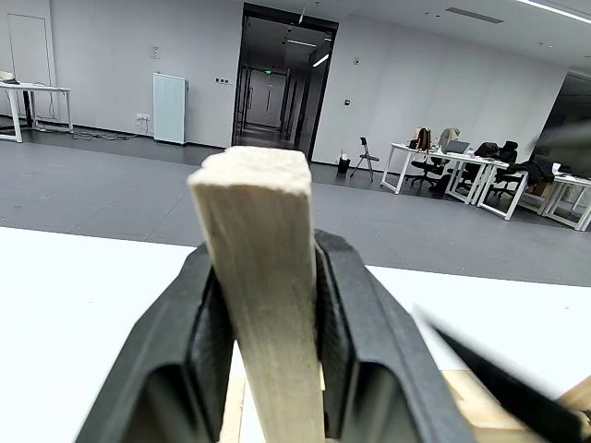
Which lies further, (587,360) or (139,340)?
(587,360)

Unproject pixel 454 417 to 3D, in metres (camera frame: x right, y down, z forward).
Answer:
(0.027, 0.030, 0.045)

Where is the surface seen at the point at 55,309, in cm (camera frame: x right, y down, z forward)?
(-22.6, 7.5, 26.9)

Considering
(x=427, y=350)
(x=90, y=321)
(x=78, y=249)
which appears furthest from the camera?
(x=78, y=249)

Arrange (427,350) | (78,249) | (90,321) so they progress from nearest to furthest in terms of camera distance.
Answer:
(427,350), (90,321), (78,249)

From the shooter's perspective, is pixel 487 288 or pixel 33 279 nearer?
pixel 33 279

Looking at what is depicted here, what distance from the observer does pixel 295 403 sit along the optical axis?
90 millimetres

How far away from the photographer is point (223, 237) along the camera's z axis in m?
0.062

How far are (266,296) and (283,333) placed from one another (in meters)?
0.013

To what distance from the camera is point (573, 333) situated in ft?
1.249

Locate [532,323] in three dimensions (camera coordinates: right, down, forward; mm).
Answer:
(332, 126, 385)

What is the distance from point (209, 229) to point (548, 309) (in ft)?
1.837

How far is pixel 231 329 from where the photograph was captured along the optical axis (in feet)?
0.251

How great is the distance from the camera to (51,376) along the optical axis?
0.693 ft

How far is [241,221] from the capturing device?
0.060m

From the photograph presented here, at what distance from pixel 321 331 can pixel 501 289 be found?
51.4 cm

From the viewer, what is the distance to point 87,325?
260 mm

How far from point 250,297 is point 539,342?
17.54 inches

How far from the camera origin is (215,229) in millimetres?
61

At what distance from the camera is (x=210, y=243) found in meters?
0.063

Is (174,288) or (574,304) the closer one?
(174,288)

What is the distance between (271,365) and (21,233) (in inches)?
17.70

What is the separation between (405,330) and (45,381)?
10.69 inches
